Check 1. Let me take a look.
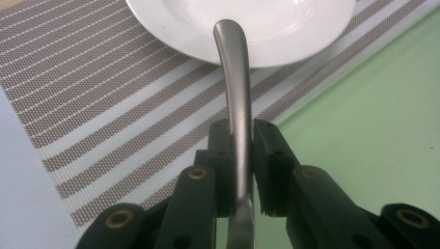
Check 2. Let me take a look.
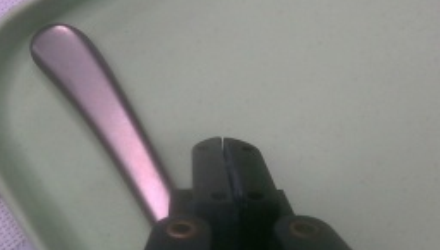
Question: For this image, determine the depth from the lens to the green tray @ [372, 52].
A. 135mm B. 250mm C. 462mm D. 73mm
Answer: A.

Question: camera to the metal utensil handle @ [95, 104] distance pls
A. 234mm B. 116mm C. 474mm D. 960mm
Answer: B.

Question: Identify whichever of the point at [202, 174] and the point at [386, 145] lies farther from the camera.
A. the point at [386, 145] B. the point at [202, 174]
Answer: A.

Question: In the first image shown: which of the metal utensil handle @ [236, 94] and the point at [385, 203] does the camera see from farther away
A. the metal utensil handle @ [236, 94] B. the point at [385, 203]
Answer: B.

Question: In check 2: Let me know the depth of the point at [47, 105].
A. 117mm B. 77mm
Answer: A.

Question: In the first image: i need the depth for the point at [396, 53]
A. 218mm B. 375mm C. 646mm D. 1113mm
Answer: A.

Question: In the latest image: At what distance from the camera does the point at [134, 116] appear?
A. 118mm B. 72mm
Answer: A.

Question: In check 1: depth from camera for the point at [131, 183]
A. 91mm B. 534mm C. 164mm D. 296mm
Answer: C.

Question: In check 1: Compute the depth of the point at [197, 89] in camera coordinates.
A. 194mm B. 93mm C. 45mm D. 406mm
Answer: A.

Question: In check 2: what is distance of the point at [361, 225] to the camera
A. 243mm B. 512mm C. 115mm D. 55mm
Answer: C.

